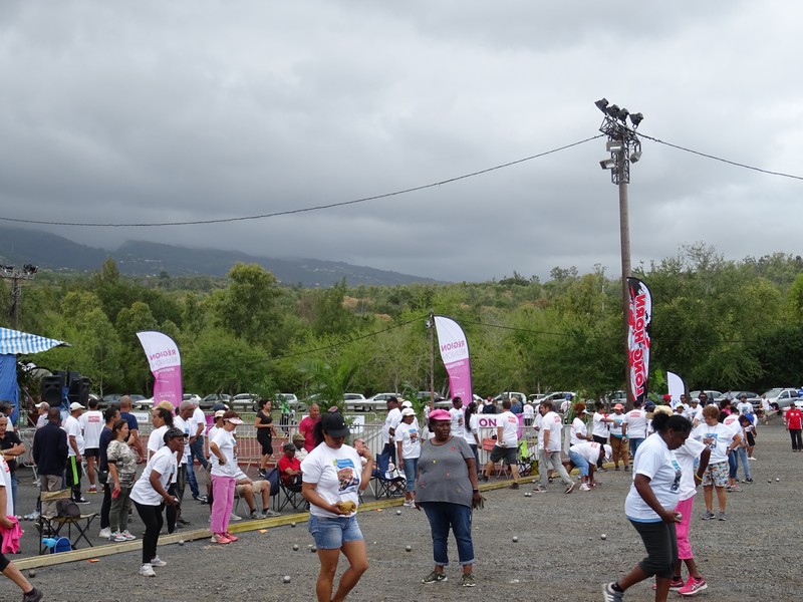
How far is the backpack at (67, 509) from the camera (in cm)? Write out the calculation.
Edges: (56, 508), (79, 509)
Physical size ≈ 28.4 cm
Apparent size = √((79 − 56)² + (509 − 508)²) = 23 px
Focal length ≈ 860 px
Distance from the camera = focal length × physical size / apparent size = 860 × 28.4 / 23 = 1061.9 cm
